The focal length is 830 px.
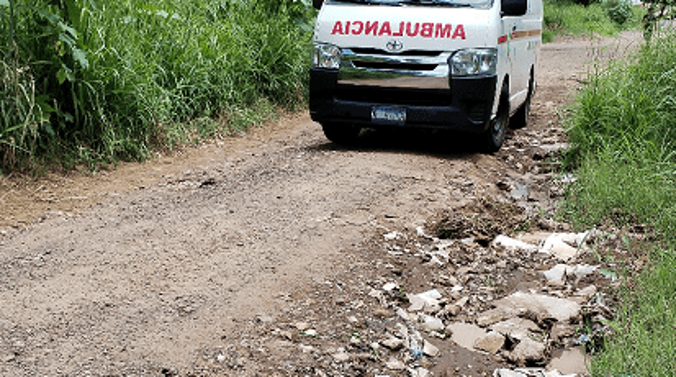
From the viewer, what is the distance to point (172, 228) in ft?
18.5

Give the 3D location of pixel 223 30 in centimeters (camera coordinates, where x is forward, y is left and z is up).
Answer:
(1002, 139, 192)

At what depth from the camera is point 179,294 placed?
14.6 ft

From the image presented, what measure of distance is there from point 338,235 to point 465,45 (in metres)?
2.98

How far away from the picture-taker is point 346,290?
480cm

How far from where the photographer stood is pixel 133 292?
4.44 metres

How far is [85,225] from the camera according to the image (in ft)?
18.7

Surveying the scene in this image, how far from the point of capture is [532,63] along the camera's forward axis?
1084cm

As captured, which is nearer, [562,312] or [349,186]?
[562,312]

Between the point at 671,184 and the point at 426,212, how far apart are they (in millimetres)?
1723

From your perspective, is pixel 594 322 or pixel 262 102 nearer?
pixel 594 322

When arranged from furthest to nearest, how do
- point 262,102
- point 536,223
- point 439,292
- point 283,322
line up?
1. point 262,102
2. point 536,223
3. point 439,292
4. point 283,322

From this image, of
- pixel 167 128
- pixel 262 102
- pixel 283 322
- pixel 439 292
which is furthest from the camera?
pixel 262 102

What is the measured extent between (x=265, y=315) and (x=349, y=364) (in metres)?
0.57

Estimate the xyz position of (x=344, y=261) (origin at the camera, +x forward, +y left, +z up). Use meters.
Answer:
(5.22, -0.04, -0.45)

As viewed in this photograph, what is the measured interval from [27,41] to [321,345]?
409 centimetres

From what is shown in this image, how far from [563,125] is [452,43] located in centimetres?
205

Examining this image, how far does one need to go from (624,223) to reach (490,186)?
1559 millimetres

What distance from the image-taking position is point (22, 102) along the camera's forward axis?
652cm

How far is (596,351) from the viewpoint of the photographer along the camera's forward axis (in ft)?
14.4

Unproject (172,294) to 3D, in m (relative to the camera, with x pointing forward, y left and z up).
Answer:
(4.45, 0.90, -0.57)

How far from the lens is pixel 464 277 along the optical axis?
539cm

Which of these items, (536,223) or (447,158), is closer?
(536,223)
